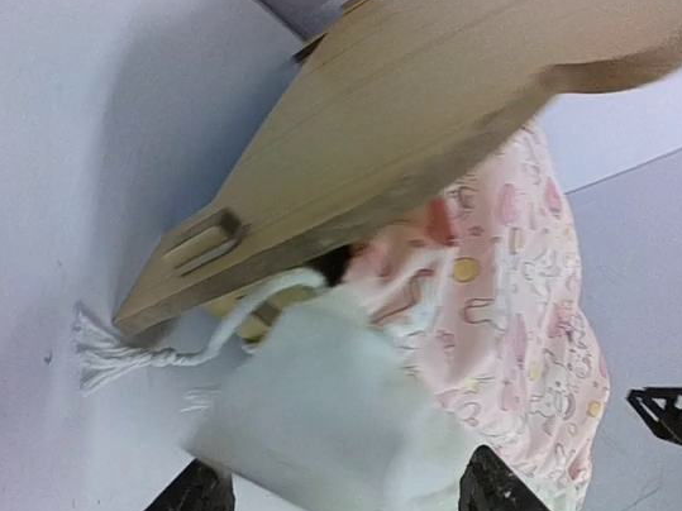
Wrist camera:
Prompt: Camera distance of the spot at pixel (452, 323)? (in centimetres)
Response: 16.8 centimetres.

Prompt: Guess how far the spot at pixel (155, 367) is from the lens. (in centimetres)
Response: 19.2 centimetres.

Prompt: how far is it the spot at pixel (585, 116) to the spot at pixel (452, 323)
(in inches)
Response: 25.2 inches.

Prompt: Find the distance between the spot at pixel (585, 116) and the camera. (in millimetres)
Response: 623 millimetres.

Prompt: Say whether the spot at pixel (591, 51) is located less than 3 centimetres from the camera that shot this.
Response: No.

